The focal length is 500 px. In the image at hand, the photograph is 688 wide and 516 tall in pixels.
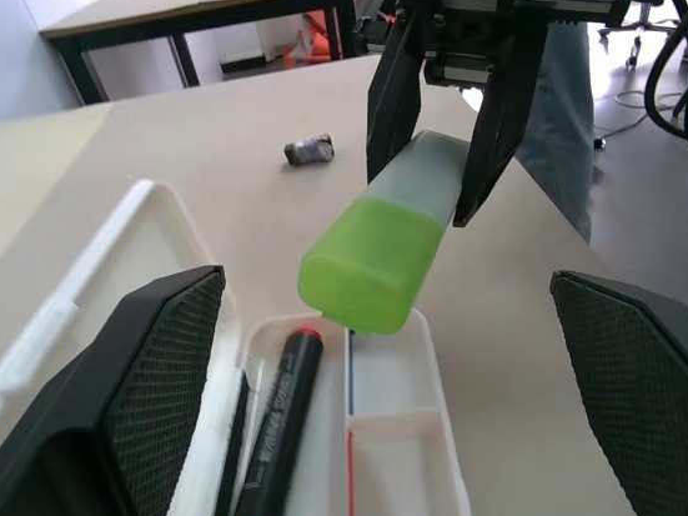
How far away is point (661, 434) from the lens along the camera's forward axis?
0.217ft

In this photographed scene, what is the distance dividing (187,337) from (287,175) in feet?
1.105

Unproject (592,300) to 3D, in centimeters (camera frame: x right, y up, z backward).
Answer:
(4.5, -0.8, -8.7)

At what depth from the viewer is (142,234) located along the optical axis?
7.43 inches

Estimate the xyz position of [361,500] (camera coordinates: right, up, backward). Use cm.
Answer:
(0.6, -9.0, -18.2)

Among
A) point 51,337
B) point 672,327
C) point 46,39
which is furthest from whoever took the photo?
point 46,39

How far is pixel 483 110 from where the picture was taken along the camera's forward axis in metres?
0.165

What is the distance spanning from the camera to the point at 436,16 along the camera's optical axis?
18.3 centimetres

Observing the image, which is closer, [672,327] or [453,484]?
[672,327]

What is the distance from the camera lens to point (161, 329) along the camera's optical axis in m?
0.072

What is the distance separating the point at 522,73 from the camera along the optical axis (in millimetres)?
161

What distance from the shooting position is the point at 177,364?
0.077m

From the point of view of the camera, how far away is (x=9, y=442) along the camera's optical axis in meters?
0.056

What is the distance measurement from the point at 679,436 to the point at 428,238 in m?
0.089

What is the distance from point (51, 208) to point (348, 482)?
38.4 cm

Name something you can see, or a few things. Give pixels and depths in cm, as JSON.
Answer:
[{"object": "red marker", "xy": [271, 441], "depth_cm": 19.8}]

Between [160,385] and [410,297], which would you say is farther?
[410,297]

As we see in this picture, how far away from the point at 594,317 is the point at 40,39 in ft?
4.038
